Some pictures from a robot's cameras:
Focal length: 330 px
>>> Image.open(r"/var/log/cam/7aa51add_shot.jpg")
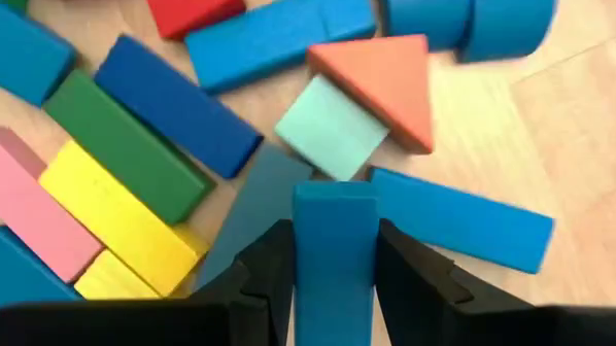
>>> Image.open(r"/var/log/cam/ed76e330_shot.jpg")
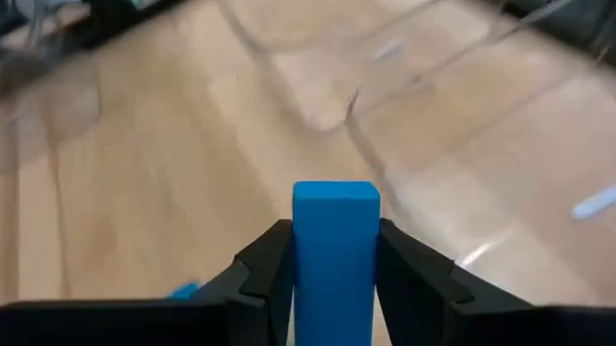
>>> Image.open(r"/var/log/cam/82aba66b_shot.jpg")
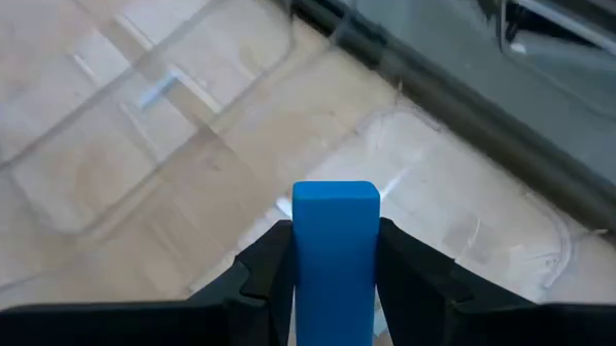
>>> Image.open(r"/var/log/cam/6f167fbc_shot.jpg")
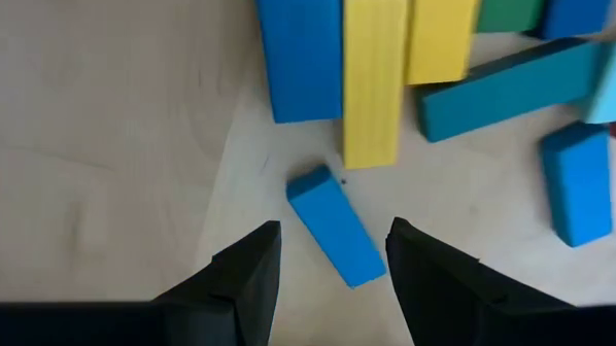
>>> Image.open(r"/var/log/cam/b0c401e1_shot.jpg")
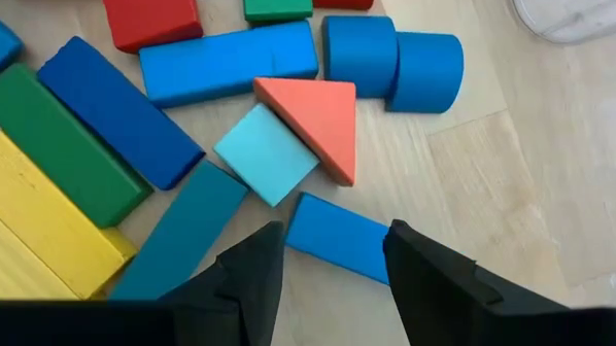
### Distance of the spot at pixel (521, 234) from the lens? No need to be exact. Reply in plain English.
The camera is separated from the spot at pixel (521, 234) by 0.17 m.

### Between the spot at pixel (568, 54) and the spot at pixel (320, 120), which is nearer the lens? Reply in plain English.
Checking the spot at pixel (320, 120) against the spot at pixel (568, 54), the one with less depth is the spot at pixel (320, 120).

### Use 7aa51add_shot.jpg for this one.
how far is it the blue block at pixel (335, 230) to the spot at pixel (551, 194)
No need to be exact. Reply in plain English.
The distance separating the blue block at pixel (335, 230) and the spot at pixel (551, 194) is roughly 0.11 m.

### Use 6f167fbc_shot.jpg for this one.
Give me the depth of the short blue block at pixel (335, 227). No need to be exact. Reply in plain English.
Along the camera's viewing axis, the short blue block at pixel (335, 227) is 0.17 m out.

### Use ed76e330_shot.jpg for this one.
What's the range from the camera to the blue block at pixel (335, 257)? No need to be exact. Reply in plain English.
The blue block at pixel (335, 257) has a depth from the camera of 0.10 m.

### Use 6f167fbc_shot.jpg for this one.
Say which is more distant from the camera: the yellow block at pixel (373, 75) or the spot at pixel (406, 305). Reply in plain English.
Out of the yellow block at pixel (373, 75) and the spot at pixel (406, 305), the one further from the camera is the yellow block at pixel (373, 75).

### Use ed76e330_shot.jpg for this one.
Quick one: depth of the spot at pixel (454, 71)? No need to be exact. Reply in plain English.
The camera depth at the spot at pixel (454, 71) is 0.32 m.

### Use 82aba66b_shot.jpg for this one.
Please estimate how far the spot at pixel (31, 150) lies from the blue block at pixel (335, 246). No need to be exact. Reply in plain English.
The straight-line distance between the spot at pixel (31, 150) and the blue block at pixel (335, 246) is 0.27 m.

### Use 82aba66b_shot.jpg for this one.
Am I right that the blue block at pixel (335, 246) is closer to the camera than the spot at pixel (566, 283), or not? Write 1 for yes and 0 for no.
1

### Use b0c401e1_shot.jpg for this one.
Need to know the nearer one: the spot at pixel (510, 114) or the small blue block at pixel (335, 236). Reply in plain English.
Between the spot at pixel (510, 114) and the small blue block at pixel (335, 236), the lens is nearest to the small blue block at pixel (335, 236).

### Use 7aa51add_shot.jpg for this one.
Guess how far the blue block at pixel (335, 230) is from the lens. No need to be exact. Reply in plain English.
Judging by eye, the blue block at pixel (335, 230) is 0.09 m from the camera.

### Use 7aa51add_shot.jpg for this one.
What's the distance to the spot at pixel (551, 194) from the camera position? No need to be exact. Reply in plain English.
The photo places the spot at pixel (551, 194) at a depth of 0.15 m.

